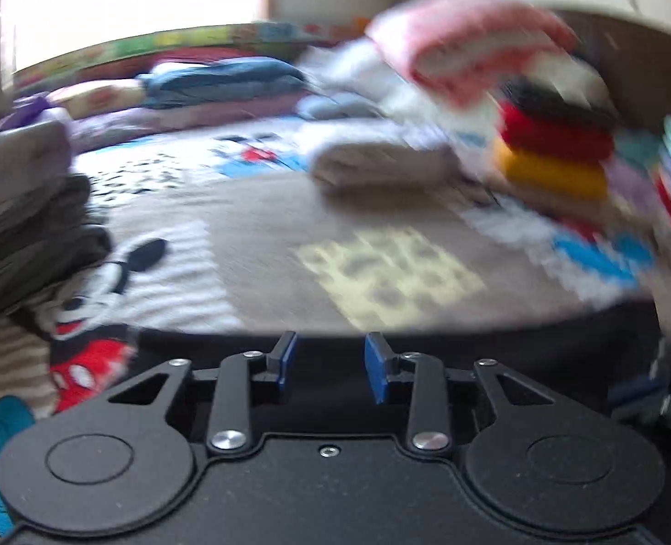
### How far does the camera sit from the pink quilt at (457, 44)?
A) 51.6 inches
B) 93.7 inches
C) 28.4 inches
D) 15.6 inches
C

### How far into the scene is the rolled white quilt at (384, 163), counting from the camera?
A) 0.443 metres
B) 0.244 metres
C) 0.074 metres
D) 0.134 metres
A

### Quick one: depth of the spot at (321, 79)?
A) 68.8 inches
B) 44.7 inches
B

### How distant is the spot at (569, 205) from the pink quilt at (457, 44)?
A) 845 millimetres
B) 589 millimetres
B

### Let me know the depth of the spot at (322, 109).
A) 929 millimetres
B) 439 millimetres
A

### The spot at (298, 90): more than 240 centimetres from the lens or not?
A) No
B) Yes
A

